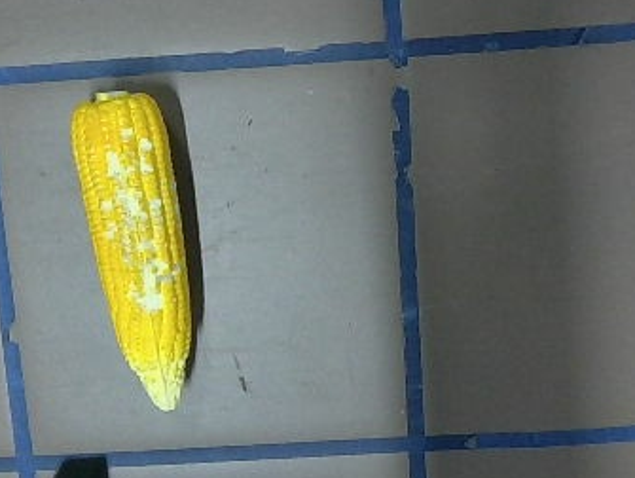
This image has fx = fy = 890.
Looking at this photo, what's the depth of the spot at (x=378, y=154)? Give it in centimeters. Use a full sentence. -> The spot at (x=378, y=154) has a depth from the camera of 49.9 cm.
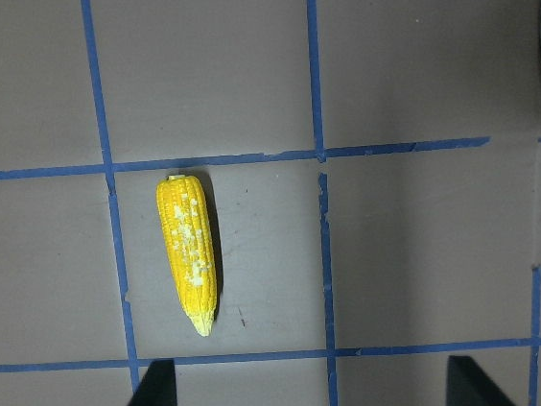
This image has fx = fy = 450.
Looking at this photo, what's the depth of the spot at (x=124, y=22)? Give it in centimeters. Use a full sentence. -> The spot at (x=124, y=22) has a depth from the camera of 46.9 cm.
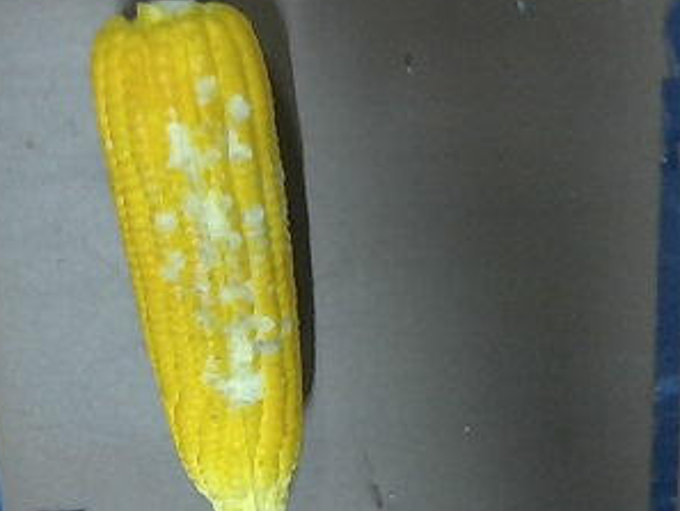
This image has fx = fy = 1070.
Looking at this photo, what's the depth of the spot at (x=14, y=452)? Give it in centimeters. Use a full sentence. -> The spot at (x=14, y=452) has a depth from the camera of 38.3 cm.
